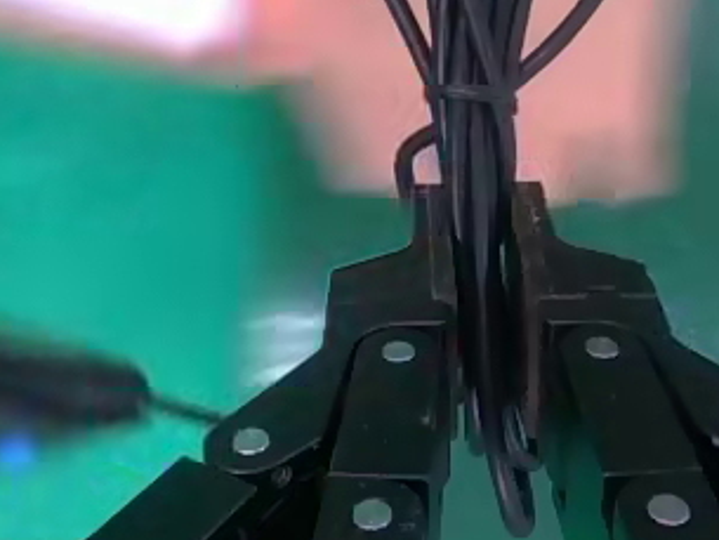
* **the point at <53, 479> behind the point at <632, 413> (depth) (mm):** 257
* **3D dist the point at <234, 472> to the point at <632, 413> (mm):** 39
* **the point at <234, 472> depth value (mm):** 98
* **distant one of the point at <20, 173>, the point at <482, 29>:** point at <20, 173>
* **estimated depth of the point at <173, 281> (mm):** 379
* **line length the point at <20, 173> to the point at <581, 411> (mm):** 277
